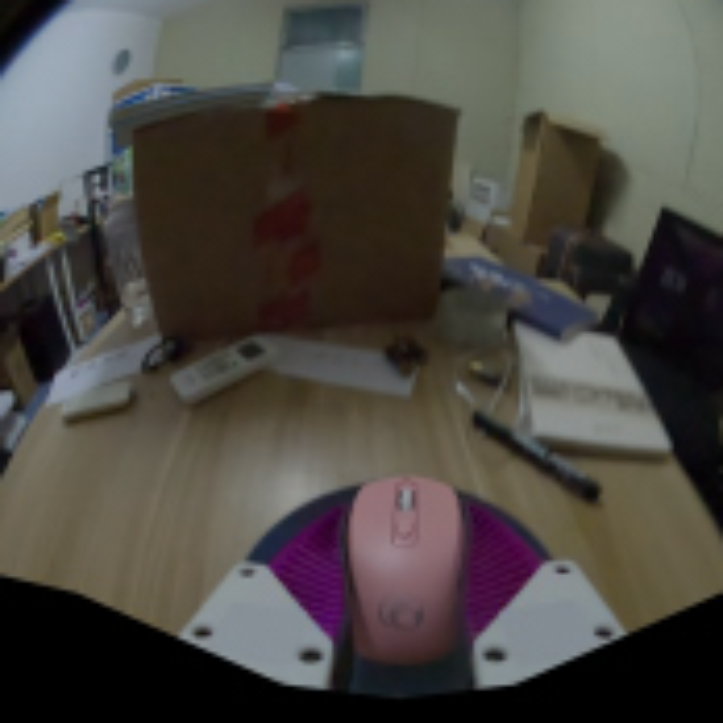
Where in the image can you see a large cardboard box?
(297,209)

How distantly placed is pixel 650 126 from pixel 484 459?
2.106 meters

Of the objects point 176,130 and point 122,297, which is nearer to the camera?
point 176,130

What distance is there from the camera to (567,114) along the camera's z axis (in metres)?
1.959

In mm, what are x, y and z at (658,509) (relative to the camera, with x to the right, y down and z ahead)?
(279, 142, 236)

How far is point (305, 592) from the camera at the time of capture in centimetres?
8.9

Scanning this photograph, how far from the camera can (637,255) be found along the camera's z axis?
1.486 m

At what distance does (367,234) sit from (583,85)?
2.667m

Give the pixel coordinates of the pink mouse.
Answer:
[405, 563]

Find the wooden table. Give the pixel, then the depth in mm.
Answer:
(226, 488), 287 mm

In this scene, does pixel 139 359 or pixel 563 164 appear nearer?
pixel 139 359

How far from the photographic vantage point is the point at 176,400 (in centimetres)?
38.2

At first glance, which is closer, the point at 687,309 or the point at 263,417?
the point at 263,417

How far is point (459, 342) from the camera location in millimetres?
472

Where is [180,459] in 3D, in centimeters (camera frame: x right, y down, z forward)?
(-17.7, 9.2, 31.2)

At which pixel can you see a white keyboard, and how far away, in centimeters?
[288,359], 45.1 centimeters

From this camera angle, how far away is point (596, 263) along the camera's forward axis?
1.449m

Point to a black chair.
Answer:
(695, 322)

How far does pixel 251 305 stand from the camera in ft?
1.565

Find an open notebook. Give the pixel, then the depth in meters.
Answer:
(592, 400), 0.351 meters

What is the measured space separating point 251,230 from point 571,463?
0.444 meters

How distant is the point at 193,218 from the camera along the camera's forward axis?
15.49 inches

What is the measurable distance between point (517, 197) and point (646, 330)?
1.393m
